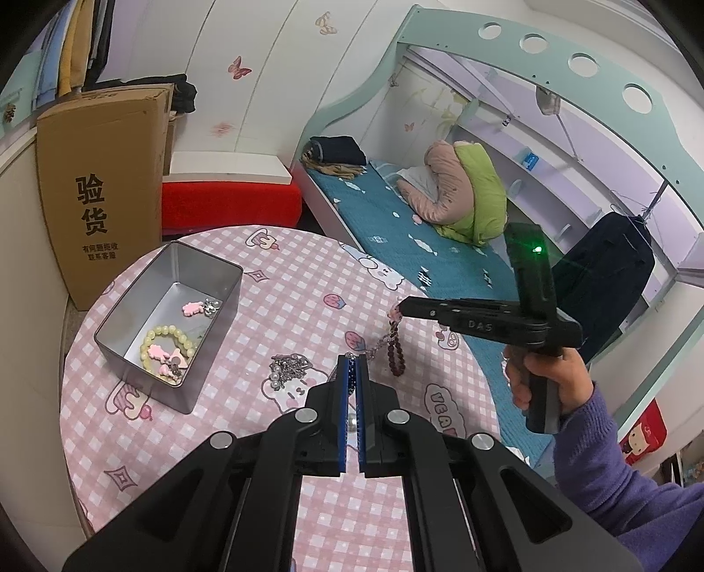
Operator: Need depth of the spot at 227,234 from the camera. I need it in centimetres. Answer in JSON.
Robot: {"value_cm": 38.2}
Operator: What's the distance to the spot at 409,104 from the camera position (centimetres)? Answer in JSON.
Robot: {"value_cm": 151.7}
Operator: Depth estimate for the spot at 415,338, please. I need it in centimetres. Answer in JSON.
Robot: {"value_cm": 39.9}
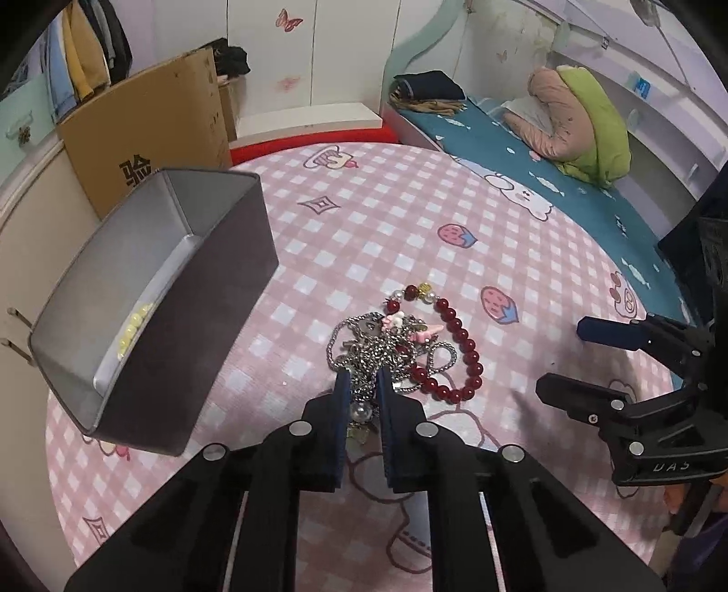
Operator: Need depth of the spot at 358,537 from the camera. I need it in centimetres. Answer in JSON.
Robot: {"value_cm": 10.1}
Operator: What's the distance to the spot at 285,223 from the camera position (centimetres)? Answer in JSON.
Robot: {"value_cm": 20.4}
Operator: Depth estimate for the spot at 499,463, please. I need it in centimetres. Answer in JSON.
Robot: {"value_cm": 6.0}
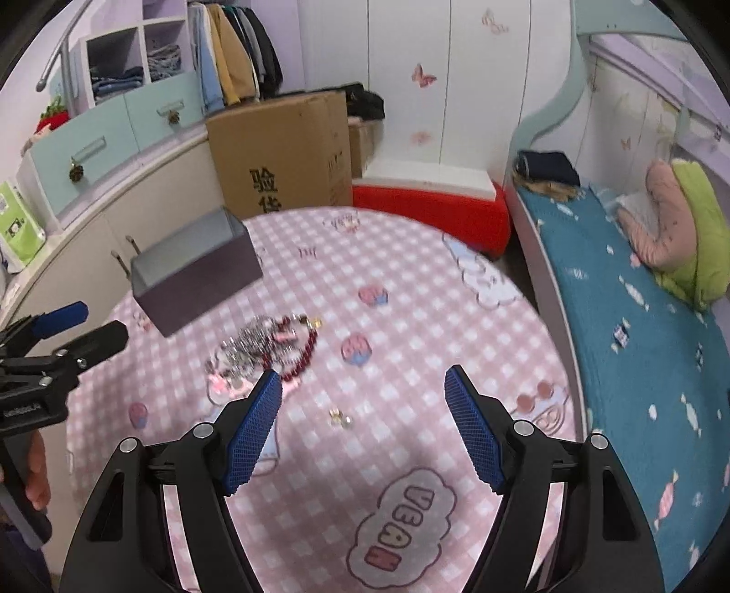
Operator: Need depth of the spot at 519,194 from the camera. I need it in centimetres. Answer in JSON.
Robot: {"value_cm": 111.1}
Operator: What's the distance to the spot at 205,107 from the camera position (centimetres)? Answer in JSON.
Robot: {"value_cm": 80.9}
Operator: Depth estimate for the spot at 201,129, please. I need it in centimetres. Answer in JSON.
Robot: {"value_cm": 86.9}
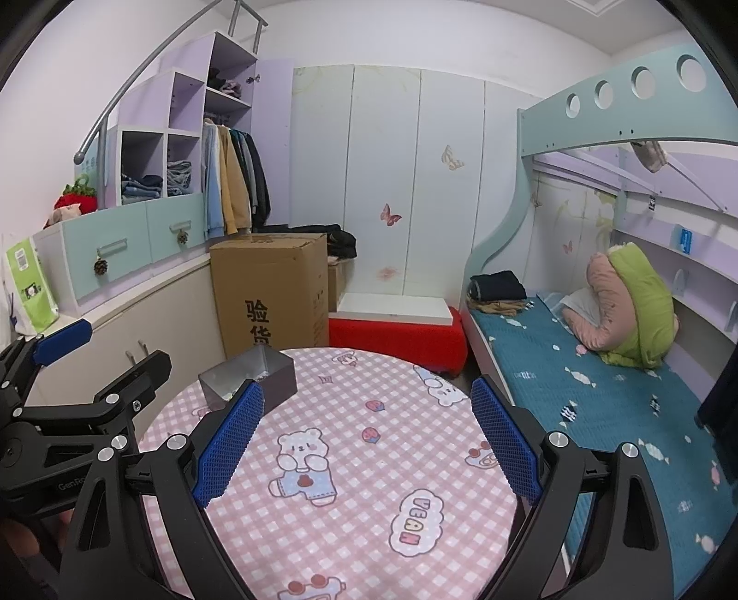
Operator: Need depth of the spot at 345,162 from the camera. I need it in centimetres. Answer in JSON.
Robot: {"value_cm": 153.7}
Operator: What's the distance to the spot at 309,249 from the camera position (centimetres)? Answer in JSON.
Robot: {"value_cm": 109.3}
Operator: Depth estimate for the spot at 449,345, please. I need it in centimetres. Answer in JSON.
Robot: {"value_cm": 152.6}
